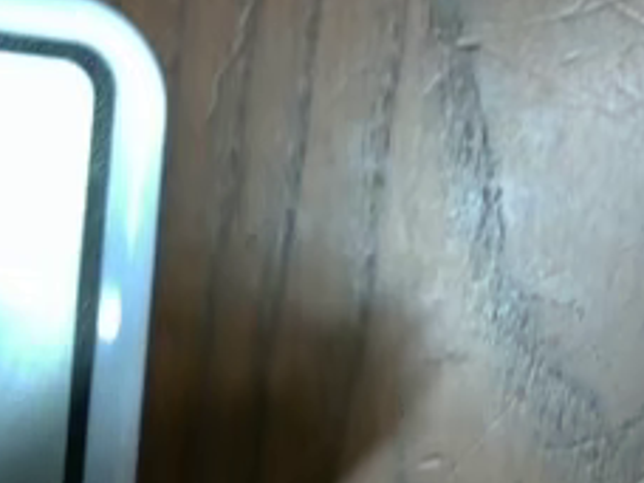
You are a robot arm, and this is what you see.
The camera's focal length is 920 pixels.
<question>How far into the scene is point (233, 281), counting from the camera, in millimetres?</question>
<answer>123 mm</answer>
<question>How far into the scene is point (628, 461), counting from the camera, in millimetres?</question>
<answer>146 mm</answer>
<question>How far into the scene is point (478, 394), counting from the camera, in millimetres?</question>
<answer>136 mm</answer>
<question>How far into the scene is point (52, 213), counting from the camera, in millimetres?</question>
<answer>99 mm</answer>
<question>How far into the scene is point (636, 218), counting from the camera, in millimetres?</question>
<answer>140 mm</answer>
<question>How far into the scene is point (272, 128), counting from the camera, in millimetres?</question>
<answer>121 mm</answer>
